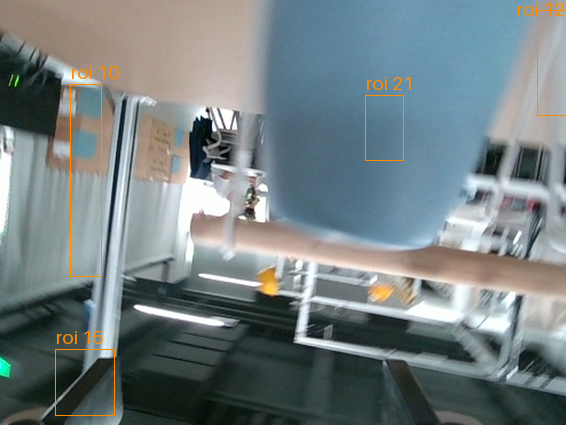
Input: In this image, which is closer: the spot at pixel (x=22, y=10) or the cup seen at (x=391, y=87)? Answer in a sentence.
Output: Of the spot at pixel (x=22, y=10) and the cup seen at (x=391, y=87), nearest the camera position is the cup seen at (x=391, y=87).
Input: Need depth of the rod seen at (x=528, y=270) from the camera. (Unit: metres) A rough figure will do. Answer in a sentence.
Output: The rod seen at (x=528, y=270) lies at roughly 0.16 metres from the camera.
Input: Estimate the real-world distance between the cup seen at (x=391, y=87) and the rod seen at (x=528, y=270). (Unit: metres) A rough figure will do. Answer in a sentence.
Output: A string stretched from the cup seen at (x=391, y=87) to the rod seen at (x=528, y=270) would measure 0.10 metres.
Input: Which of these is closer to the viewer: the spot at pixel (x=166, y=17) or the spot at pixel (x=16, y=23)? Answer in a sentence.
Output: Comparing the spot at pixel (x=166, y=17) and the spot at pixel (x=16, y=23), the smaller distance from the camera belongs to the spot at pixel (x=166, y=17).
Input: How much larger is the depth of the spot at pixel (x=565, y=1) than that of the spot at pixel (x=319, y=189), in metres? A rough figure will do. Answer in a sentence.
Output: The spot at pixel (x=565, y=1) sits deeper in the scene than the spot at pixel (x=319, y=189), by 0.16 metres.
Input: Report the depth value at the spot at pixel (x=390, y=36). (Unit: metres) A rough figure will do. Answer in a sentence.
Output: The z-distance from the camera to the spot at pixel (x=390, y=36) is 0.11 metres.
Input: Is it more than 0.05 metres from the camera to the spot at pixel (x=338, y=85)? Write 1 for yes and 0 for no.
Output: 1
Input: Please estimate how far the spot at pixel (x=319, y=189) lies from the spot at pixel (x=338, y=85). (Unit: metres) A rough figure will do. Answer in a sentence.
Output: The spot at pixel (x=338, y=85) lies at a distance from the spot at pixel (x=319, y=189) of about 0.03 metres.
